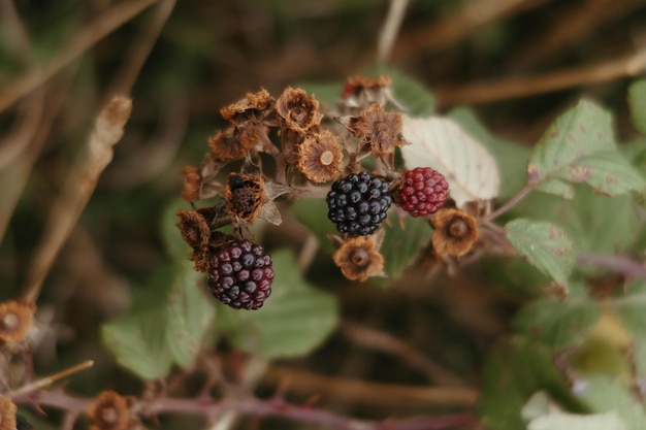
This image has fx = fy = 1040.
[request] how big is the curled dry leaf @ (451,158) lengthwise
[reply] About 2.9 cm.
[request] How far off is the curled dry leaf @ (451,158) from whoever took this picture?
[reply] About 25.1 cm.
[request] Looking at the dark purple blackberry @ (240,274), how wide is it?
[reply] About 1.5 cm.
[request] From this photo, how wide is the green leaf @ (283,316)?
[reply] About 3.0 cm.
